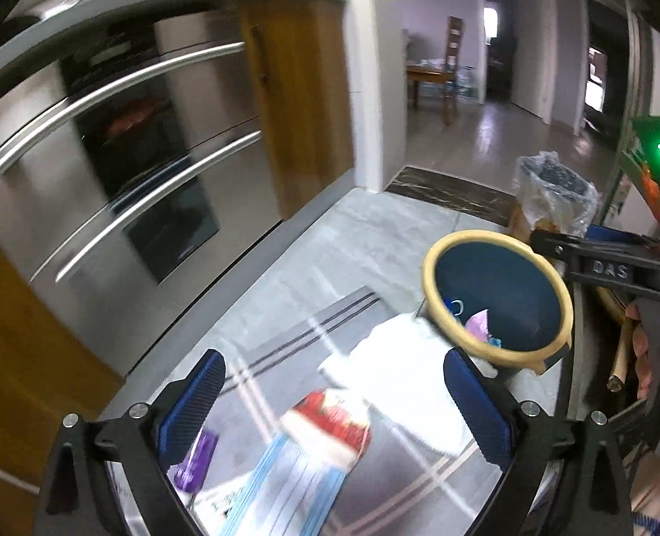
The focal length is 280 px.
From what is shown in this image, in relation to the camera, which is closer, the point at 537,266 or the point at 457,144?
the point at 537,266

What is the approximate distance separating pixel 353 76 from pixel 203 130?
0.596m

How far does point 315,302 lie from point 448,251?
1.266ft

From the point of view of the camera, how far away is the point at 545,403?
0.429m

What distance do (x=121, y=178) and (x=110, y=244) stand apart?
0.391 ft

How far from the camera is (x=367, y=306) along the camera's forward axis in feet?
1.314

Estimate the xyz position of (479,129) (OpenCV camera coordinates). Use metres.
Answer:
(1.141, -1.076, 1.724)

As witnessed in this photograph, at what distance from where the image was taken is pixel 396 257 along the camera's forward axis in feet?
2.634

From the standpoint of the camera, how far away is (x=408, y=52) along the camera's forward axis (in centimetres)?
246.5

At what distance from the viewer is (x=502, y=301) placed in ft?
1.589

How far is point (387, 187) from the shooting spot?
1095 millimetres

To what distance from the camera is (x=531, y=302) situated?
417 millimetres

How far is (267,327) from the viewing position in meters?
0.673

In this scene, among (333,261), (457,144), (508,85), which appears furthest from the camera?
(508,85)

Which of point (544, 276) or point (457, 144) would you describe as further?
point (457, 144)

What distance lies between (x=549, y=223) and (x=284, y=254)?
2.568 feet

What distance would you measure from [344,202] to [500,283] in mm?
692

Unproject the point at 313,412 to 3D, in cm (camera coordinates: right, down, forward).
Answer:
(-1.8, 15.5, 27.0)

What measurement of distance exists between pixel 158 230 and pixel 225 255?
8.15 inches

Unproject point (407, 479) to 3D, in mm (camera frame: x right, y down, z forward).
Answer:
(84, 229, 229)

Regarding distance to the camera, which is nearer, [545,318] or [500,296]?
[545,318]

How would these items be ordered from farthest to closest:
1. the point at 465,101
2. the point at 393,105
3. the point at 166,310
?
the point at 465,101 > the point at 393,105 > the point at 166,310

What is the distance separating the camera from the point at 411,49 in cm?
242.5
